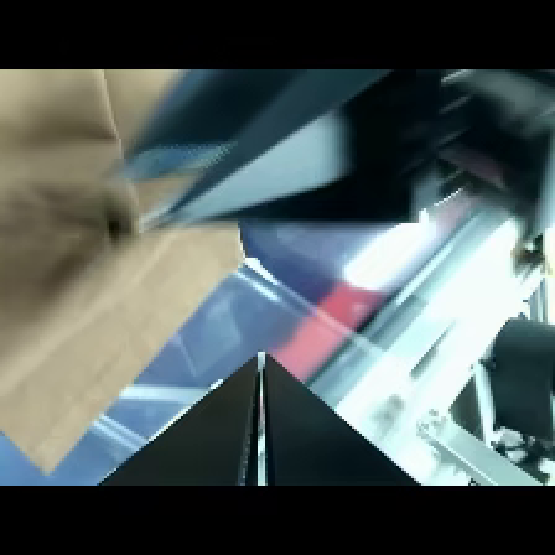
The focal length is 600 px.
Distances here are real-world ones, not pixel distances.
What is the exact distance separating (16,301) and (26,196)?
5.0cm

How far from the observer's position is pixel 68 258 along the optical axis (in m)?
0.295

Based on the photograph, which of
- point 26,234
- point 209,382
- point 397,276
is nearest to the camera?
point 26,234

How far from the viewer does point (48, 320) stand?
296mm

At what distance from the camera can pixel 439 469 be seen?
0.704 metres

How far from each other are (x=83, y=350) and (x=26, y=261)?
7.1 cm

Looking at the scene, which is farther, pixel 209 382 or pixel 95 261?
pixel 209 382

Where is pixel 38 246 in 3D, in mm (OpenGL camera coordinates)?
(-105, 19, -284)

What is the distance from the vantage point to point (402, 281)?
0.594 metres

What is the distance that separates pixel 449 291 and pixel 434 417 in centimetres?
13.8

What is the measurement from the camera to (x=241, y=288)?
42.3cm

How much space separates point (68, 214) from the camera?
0.954 feet

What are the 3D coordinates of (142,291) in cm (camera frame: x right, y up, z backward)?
(-6.9, -0.2, -35.3)

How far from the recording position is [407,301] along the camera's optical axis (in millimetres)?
605

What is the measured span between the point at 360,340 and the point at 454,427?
0.467 ft

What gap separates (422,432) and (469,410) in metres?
0.131

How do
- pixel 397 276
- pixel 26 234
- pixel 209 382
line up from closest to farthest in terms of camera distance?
pixel 26 234 → pixel 209 382 → pixel 397 276

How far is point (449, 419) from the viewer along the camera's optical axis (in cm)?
61.3

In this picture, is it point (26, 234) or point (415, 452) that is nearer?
point (26, 234)

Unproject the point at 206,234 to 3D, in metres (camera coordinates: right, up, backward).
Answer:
(-0.033, 0.033, -0.376)

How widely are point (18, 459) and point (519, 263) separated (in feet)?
2.201

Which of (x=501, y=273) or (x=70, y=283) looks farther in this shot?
(x=501, y=273)

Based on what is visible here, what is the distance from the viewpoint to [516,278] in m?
0.774
